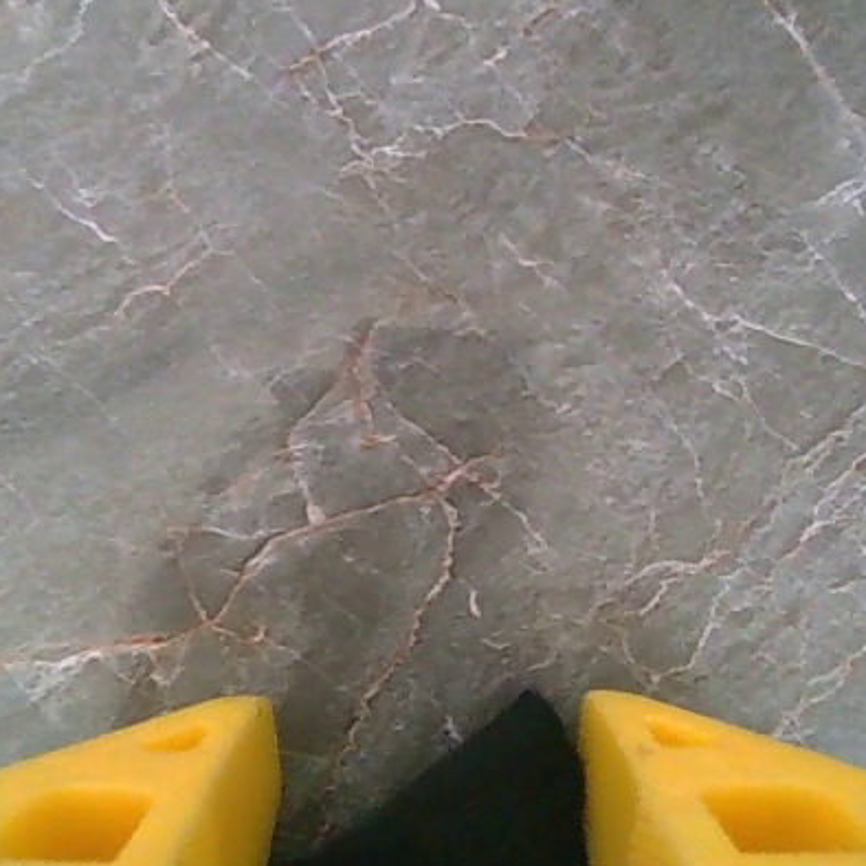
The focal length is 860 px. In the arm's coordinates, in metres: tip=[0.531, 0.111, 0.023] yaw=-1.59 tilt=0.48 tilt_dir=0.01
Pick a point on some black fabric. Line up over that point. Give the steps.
Black fabric: at (473, 856)
Going straight down, the gripper lands at: (425, 727)
Error right in the image ≈ 0.005 m
Error up in the image ≈ -0.013 m
Image right, in the arm's axes = (cos(yaw), sin(yaw)) = (cos(-1.59), sin(-1.59)) = (-0.019, -1.000)
Image up, in the arm's axes = (-sin(yaw), cos(yaw)) = (1.000, -0.019)
Move = error right · image right + error up · image up = 0.005 · (-0.019, -1.000) + (-0.013) · (1.000, -0.019) = (-0.013, -0.005) m
Target = tip + move = (0.531, 0.111) + (-0.013, -0.005) = (0.518, 0.106) m
Distance to move = √((-0.013)² + (-0.005)²) = 0.014 m
Lined up before the move (within 0.02 m)? 0.014 < 0.02, so yes
